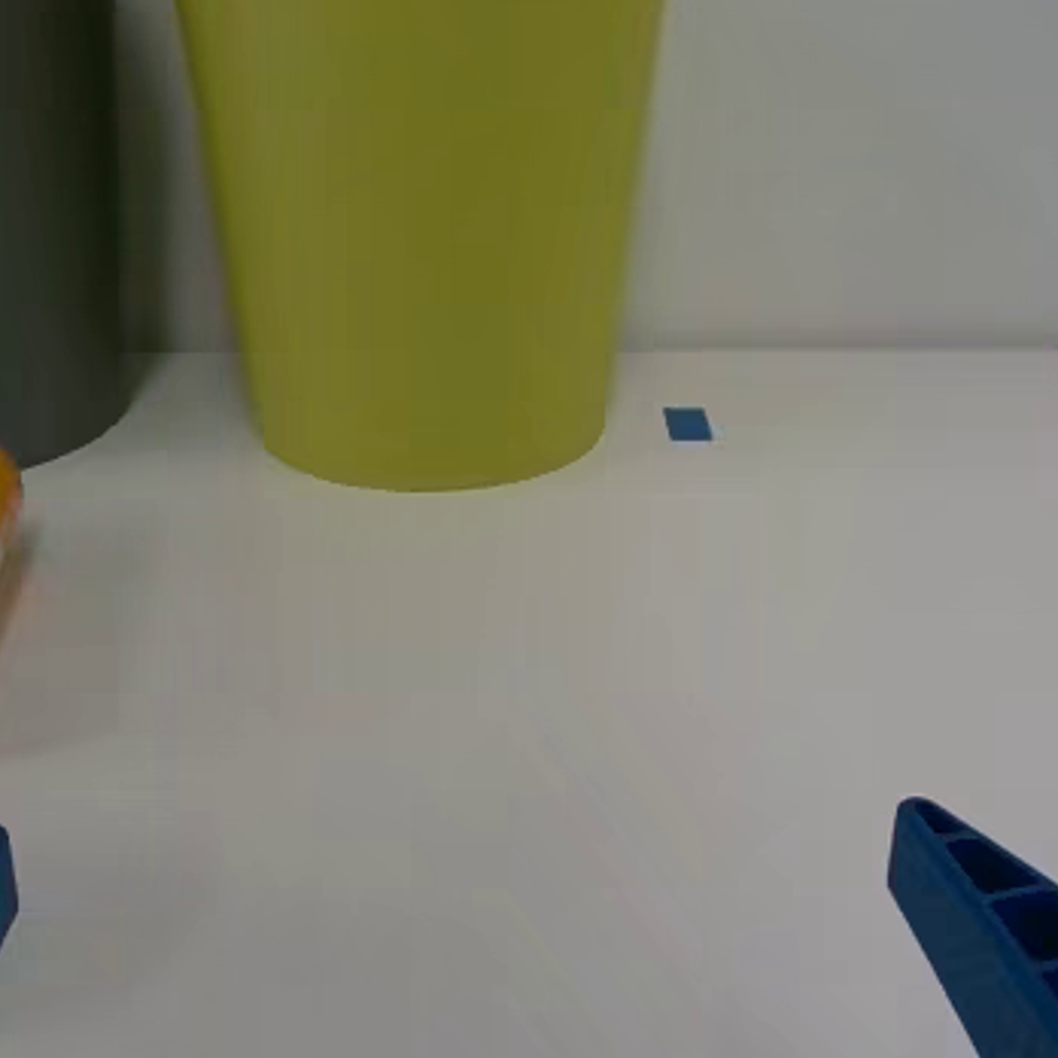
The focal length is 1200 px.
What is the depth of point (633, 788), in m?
0.315
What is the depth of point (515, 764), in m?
0.325
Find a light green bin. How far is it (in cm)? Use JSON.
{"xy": [421, 129], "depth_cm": 40.4}
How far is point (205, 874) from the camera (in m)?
0.287
